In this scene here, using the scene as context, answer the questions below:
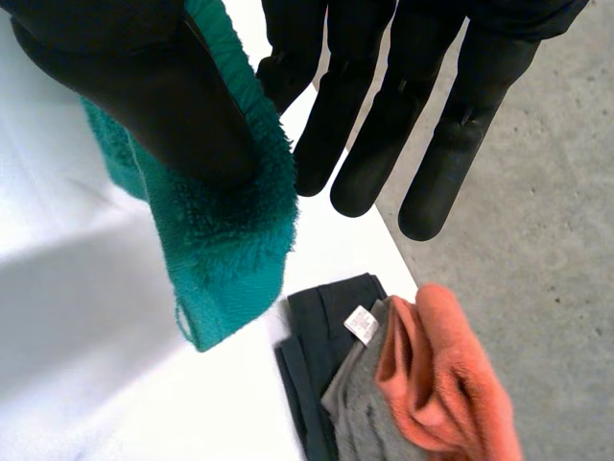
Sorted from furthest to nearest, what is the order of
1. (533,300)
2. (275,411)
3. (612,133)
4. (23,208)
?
(533,300) > (612,133) > (275,411) > (23,208)

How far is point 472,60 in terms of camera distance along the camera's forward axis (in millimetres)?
105

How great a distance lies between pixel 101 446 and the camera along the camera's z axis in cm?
23.9

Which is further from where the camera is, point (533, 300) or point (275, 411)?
point (533, 300)

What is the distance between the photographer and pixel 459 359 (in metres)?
0.268

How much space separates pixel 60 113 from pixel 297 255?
0.897 feet

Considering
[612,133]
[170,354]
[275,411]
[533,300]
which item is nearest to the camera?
[170,354]

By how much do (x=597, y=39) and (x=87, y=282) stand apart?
2.123ft

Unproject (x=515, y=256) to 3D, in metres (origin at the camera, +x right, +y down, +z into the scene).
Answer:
(0.355, 0.049, 0.629)

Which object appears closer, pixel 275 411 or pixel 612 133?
pixel 275 411

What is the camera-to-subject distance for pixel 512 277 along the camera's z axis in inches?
25.23

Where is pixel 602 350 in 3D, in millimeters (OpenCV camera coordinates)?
(483, 198, 606)

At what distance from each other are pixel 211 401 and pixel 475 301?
0.545 meters

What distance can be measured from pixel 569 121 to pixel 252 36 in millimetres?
486

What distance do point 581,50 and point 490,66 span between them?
0.548 m

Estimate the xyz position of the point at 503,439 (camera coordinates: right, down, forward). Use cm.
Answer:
(13.4, 14.2, 25.1)

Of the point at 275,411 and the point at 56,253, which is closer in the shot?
the point at 56,253

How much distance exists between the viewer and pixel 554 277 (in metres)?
0.608

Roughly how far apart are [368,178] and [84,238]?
227 mm

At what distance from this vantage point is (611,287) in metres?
0.570

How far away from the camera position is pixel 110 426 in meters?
0.246

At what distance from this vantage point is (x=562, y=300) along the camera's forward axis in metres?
0.613

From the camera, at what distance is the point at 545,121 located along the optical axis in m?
0.549
